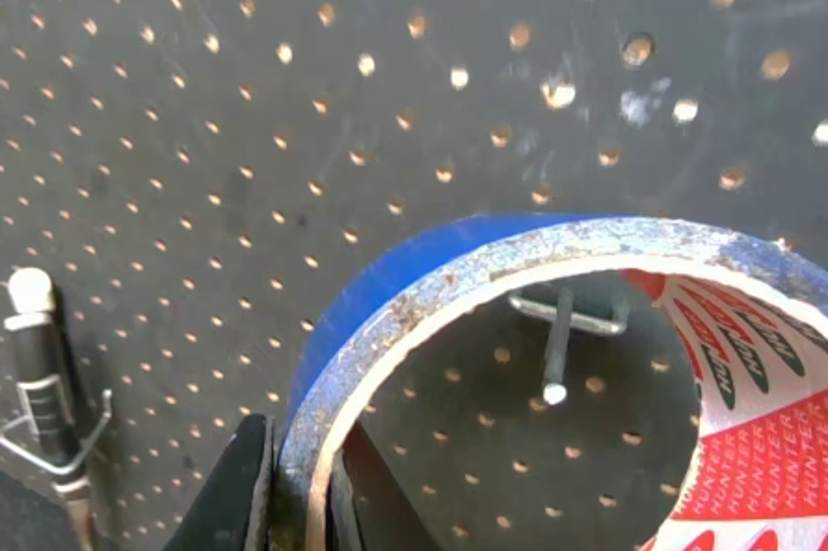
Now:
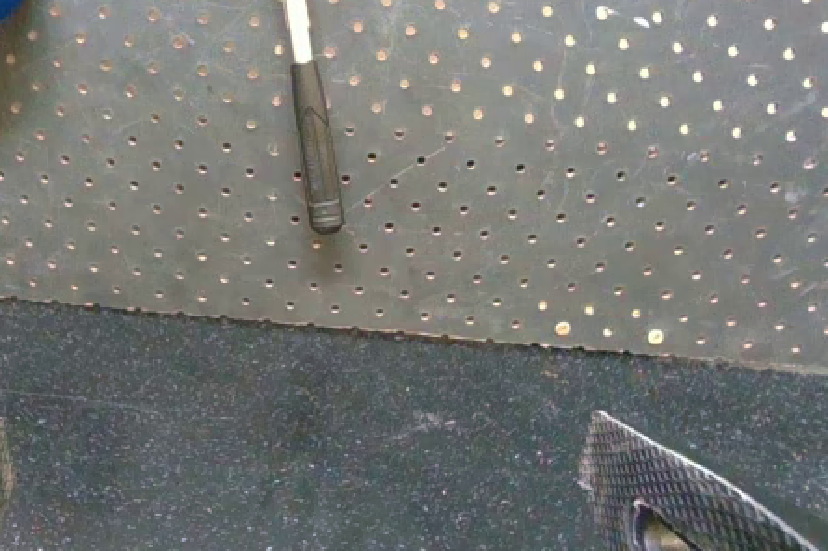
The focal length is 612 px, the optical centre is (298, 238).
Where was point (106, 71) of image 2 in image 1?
out of view
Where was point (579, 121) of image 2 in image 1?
out of view
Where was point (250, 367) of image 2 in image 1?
out of view
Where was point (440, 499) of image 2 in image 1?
out of view
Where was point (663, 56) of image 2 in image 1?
out of view
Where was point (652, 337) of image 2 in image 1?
out of view
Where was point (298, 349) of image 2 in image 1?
out of view
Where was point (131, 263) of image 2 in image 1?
out of view
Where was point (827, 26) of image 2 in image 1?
out of view
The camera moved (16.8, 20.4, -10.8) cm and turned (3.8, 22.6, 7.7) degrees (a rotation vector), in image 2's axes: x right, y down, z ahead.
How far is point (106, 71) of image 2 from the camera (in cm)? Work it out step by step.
In image 1: out of view, so can't triangulate
Estimated depth ≈ 31.6 cm
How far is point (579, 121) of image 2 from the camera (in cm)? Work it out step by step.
In image 1: out of view, so can't triangulate
Estimated depth ≈ 30.2 cm
